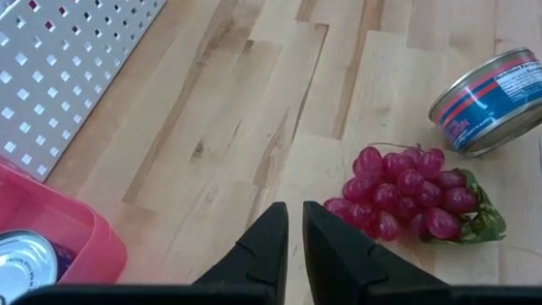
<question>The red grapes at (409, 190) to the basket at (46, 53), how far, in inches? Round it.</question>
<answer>Roughly 12 in in a straight line.</answer>
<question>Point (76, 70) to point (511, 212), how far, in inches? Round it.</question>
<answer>Roughly 16 in in a straight line.</answer>
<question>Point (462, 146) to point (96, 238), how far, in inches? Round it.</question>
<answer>Roughly 11 in in a straight line.</answer>
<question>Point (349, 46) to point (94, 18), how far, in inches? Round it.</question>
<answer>Roughly 10 in in a straight line.</answer>
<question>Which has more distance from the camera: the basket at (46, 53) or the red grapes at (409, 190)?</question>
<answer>The basket, it's more distant.</answer>
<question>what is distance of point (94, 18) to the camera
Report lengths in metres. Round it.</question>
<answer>0.33 m or so.</answer>
